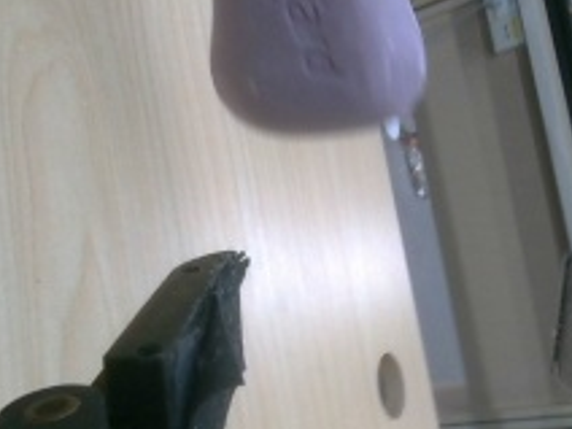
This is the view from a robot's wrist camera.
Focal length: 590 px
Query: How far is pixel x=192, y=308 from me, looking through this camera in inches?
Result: roughly 3.2 inches
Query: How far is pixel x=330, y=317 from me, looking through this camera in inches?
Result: roughly 15.3 inches
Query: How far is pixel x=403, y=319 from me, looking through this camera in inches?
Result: roughly 19.6 inches
